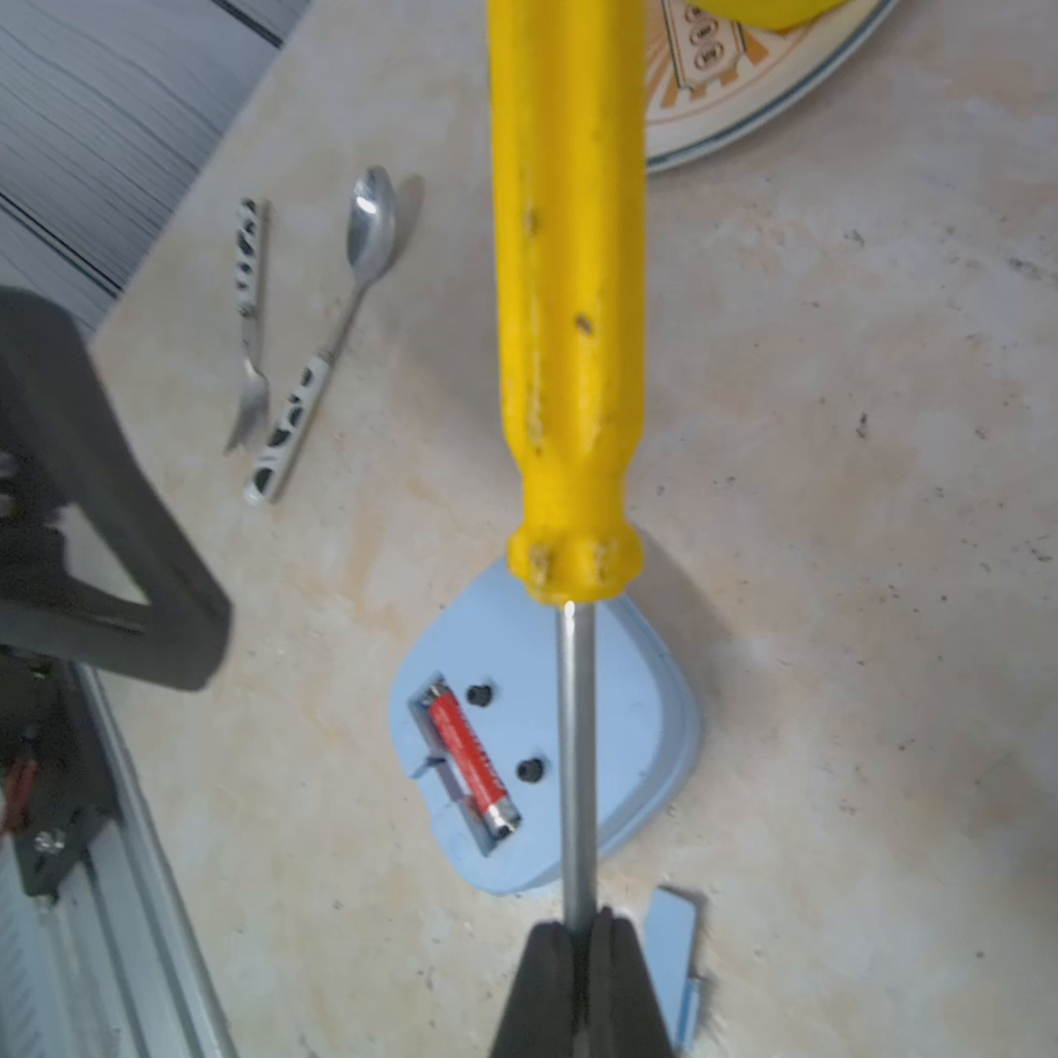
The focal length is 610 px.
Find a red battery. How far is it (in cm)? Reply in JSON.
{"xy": [449, 721], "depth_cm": 20.2}
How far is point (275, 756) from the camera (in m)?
0.285
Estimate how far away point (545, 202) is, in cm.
6.3
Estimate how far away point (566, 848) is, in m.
0.081
